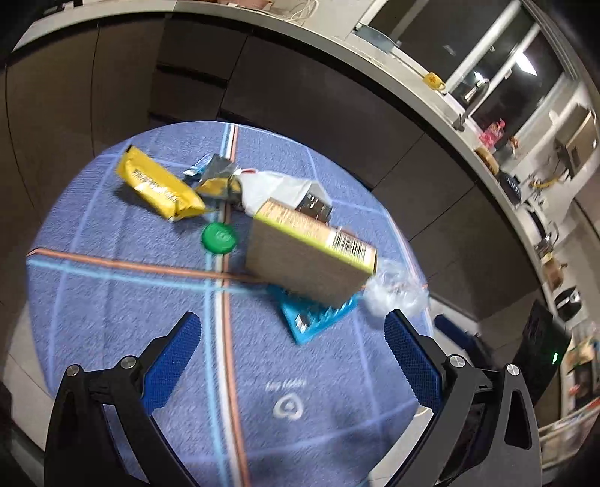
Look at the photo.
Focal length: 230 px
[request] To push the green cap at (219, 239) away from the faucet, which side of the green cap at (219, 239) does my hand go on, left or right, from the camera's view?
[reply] right
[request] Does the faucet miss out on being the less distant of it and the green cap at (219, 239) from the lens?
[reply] yes
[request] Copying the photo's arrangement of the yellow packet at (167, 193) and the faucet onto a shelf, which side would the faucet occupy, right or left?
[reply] right
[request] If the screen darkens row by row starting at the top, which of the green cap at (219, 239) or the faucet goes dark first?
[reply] the faucet
